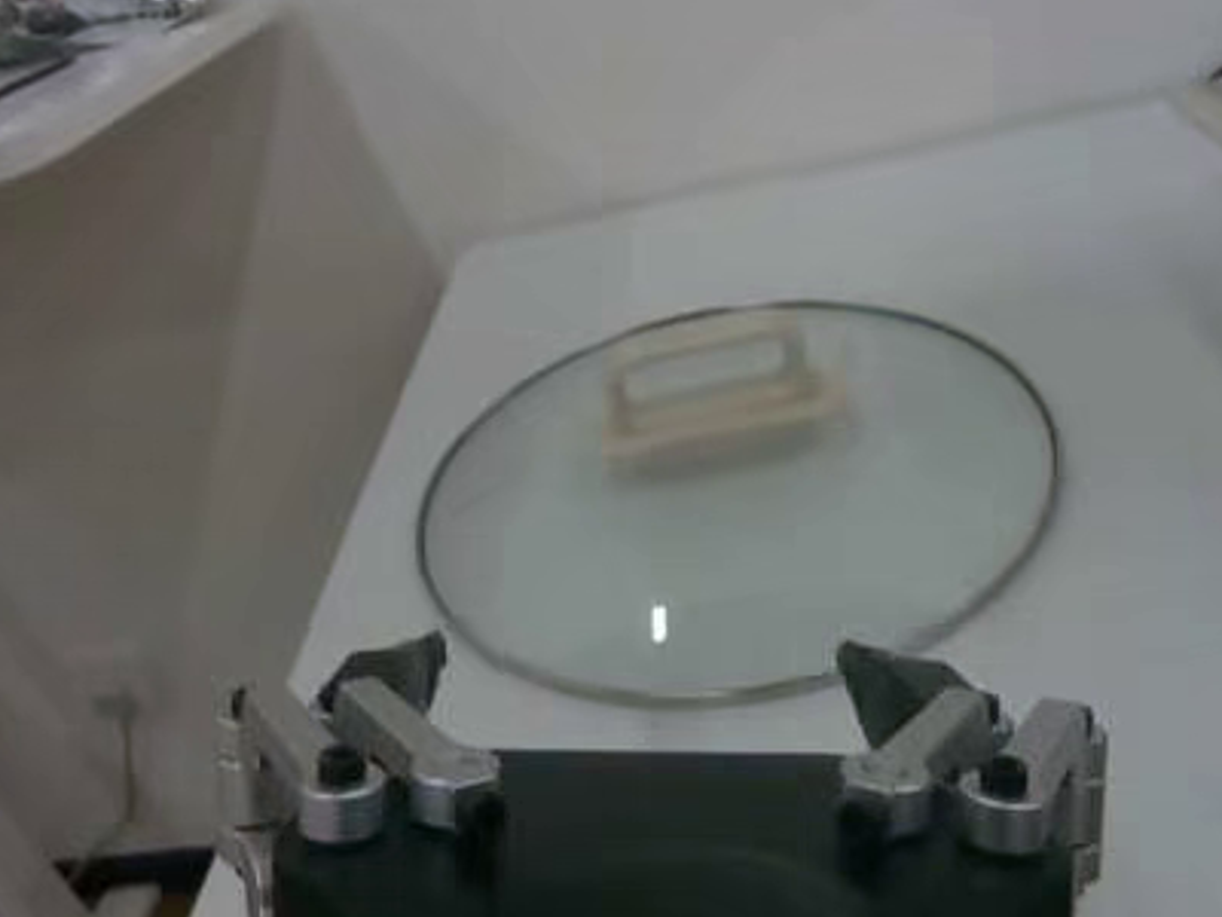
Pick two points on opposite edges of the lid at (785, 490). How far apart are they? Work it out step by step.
Physical size ≈ 27.5 cm
Endpoints: (422, 571), (1051, 431)
Apparent size = sqrt((1051 - 422)^2 + (571 - 431)^2) = 644 px
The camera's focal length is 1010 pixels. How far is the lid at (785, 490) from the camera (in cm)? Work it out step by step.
Distance = focal length * physical size / apparent size = 1010 * 27.5 / 644 = 43.1 cm
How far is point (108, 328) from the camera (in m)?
0.833
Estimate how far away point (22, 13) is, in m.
0.625
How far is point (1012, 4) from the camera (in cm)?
67.2
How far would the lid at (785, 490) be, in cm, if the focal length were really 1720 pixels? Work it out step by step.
Distance = focal length * physical size / apparent size = 1720 * 27.5 / 644 = 73.4 cm
